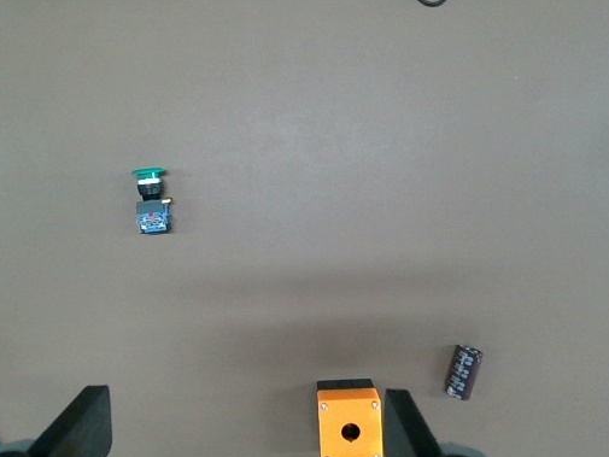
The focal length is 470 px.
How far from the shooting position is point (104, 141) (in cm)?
57.8

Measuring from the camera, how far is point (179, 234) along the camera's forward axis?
0.59 metres

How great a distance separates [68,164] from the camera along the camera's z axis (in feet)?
1.90

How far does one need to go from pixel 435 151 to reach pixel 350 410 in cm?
32.9

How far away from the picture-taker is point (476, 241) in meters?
0.59

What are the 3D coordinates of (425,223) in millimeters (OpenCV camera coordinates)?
(150, -6, 591)

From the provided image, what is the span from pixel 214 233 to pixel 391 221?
22.3cm

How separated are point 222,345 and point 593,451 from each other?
0.50 m

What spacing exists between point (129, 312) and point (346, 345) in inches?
11.14

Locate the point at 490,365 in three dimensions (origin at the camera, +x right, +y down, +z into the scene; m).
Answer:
(0.237, 0.176, 0.604)

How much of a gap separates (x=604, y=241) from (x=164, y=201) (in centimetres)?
54.8

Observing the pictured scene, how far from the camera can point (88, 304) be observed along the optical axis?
1.938 ft

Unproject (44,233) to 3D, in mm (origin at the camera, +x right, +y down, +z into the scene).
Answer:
(-336, 6, 584)

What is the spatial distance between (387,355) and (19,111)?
0.56 m

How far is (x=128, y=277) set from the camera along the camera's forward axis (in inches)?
23.20

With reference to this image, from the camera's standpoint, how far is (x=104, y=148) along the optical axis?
57.8 centimetres

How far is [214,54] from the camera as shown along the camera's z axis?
1.879 feet

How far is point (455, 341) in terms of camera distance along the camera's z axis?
0.60 metres
